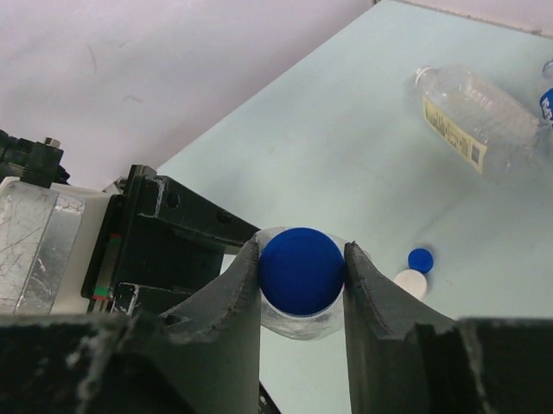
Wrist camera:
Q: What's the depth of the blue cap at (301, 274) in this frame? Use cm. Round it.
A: 12 cm.
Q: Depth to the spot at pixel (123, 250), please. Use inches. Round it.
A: 7 in.
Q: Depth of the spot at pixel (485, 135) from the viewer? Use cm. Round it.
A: 45 cm.
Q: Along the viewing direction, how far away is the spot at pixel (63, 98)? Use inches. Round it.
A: 26 in.
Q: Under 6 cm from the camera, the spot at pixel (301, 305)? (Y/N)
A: N.
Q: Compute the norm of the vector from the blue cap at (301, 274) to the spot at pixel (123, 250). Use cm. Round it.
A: 9 cm.
